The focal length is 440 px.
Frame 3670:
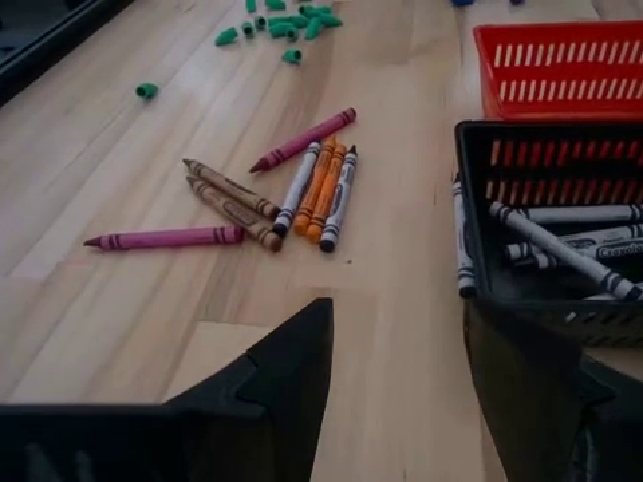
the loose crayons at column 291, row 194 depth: 264 millimeters
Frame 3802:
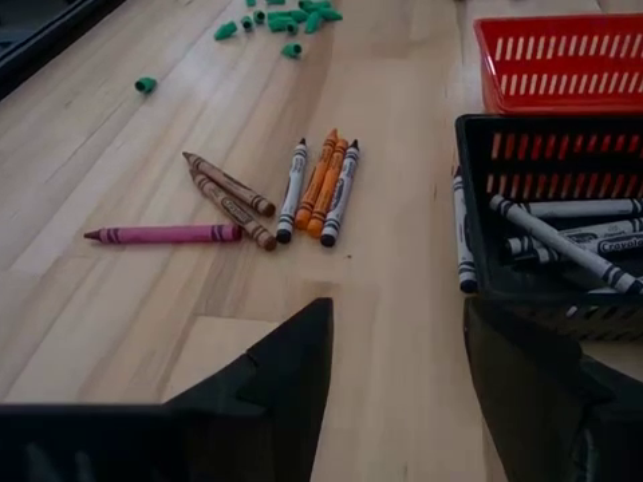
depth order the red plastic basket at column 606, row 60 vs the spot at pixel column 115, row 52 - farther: the spot at pixel column 115, row 52
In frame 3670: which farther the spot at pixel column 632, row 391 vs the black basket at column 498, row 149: the black basket at column 498, row 149
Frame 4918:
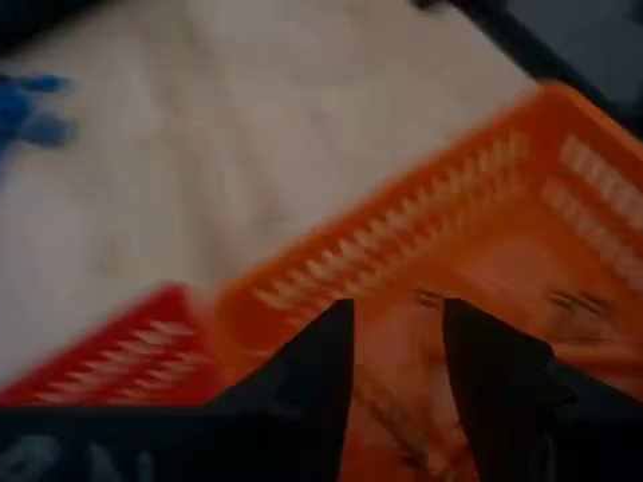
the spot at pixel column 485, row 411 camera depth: 77 millimeters
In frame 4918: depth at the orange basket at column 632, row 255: 147 millimeters
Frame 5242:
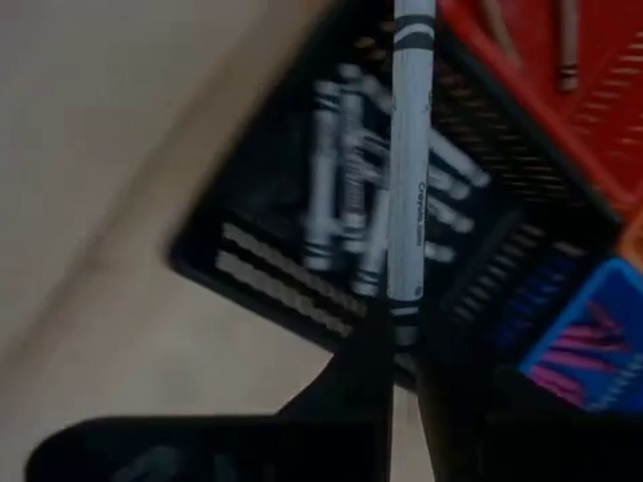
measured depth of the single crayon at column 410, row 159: 94 millimeters
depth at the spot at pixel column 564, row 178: 165 millimeters
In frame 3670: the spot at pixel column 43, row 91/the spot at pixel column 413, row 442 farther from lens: the spot at pixel column 43, row 91
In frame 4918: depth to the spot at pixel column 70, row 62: 346 millimeters
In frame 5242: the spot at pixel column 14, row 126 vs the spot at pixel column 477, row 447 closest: the spot at pixel column 477, row 447
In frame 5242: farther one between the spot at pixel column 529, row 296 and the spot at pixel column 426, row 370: the spot at pixel column 529, row 296
